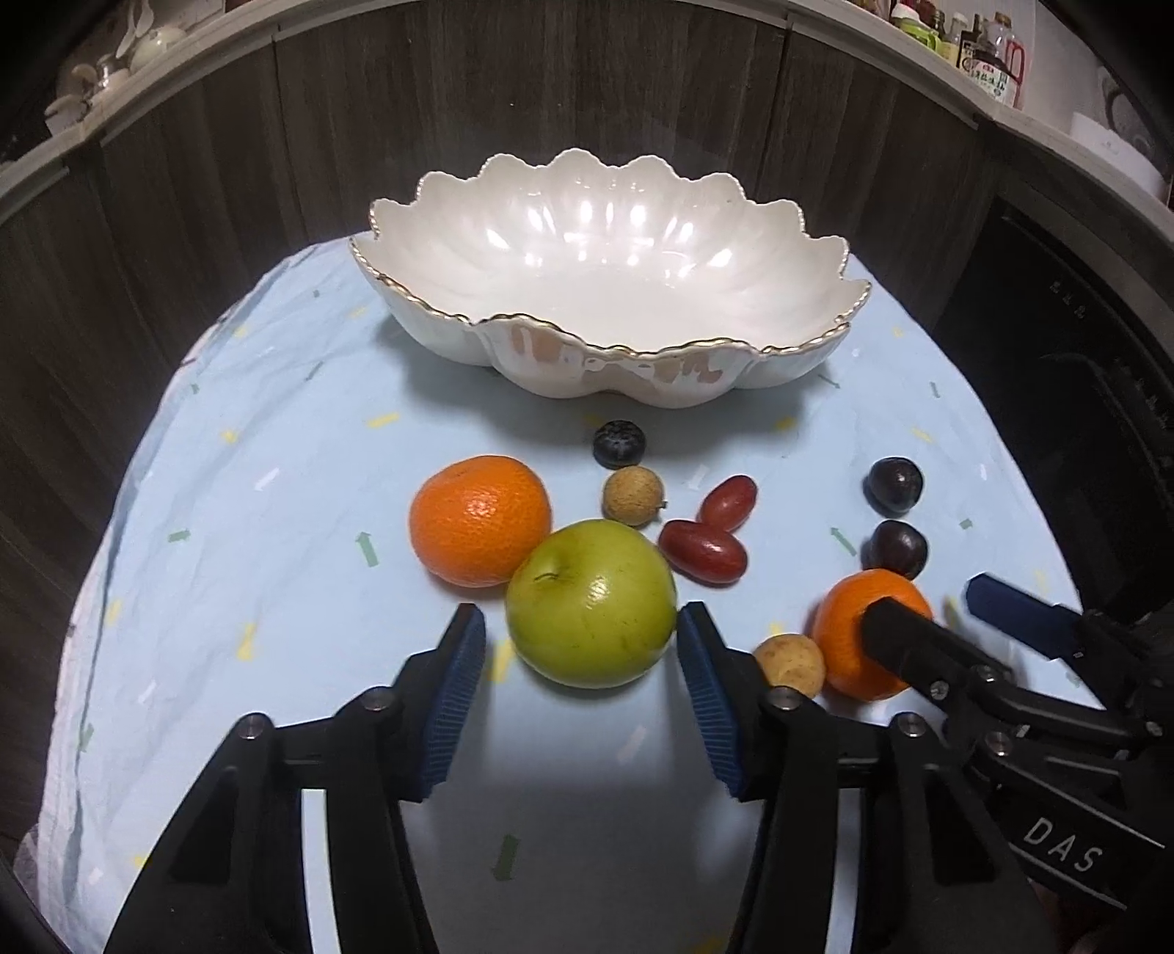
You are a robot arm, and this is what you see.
Query: Which is the closer of the two, the dark berry at 617,445 or the white scalloped bowl?
Result: dark berry
Query: Please tell me whether the light blue cloth or the green apple is farther from the camera.
Result: light blue cloth
Query: how far is the white scalloped bowl at 580,276 from the light blue cloth at 234,594 in real life
Report lengths in centimeters. A rough figure will do. Leave out the unit.
Result: 27
Query: Determine the physical width of the green apple. Report lengths in centimeters. A rough figure will do. Leave out the unit.
Result: 4
